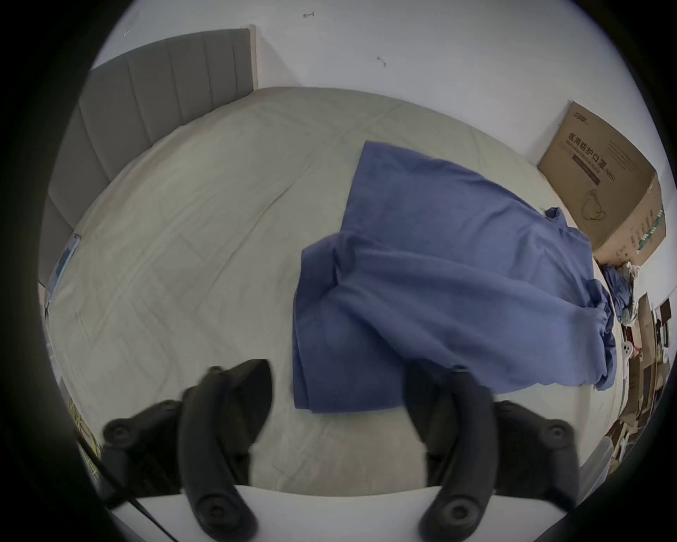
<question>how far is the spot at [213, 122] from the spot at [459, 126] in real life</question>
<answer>About 32.4 inches</answer>
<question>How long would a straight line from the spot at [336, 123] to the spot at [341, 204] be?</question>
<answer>About 10.8 inches</answer>
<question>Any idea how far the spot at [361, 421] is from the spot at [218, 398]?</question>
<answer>About 3.7 inches</answer>
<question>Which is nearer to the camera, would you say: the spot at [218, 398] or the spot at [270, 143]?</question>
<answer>The spot at [218, 398]</answer>
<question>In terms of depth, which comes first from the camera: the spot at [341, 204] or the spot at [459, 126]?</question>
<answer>The spot at [341, 204]</answer>
